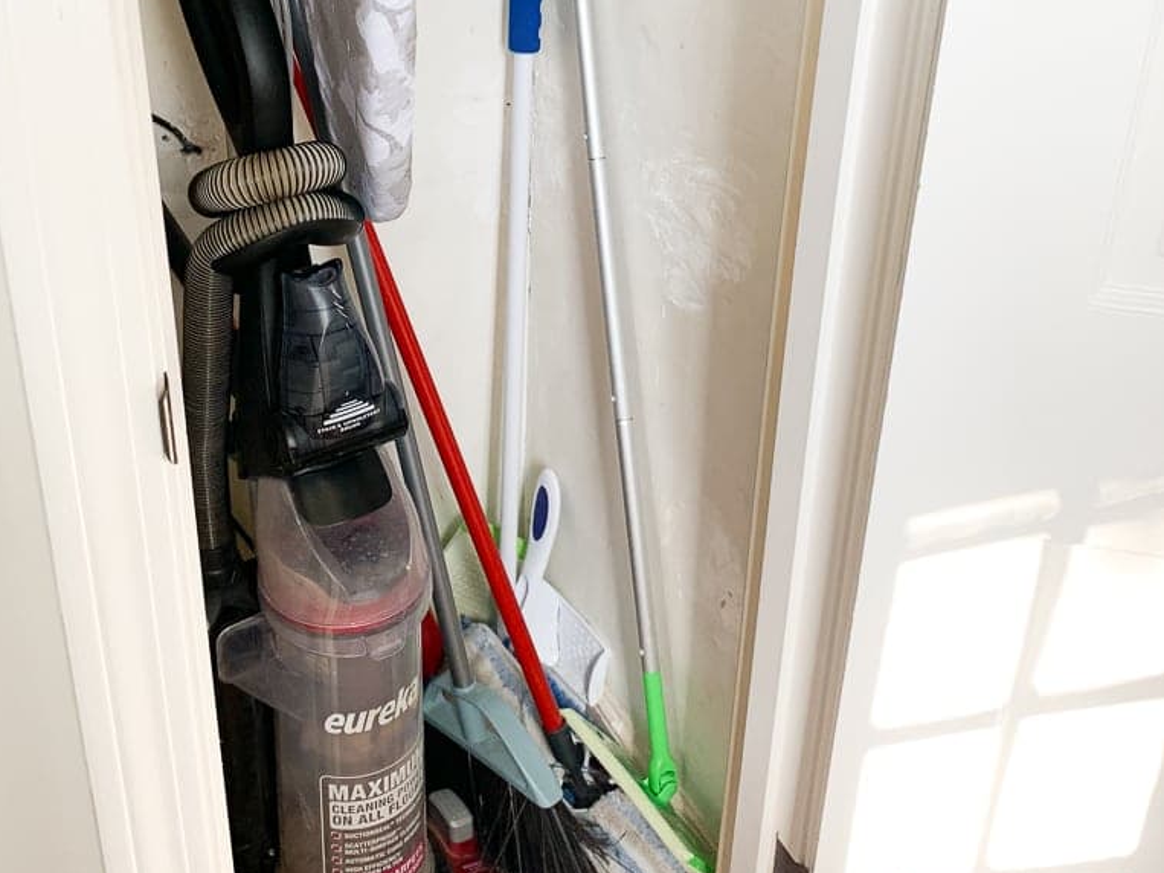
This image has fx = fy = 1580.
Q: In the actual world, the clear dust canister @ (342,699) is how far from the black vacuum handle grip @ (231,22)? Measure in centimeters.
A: 53.5 cm
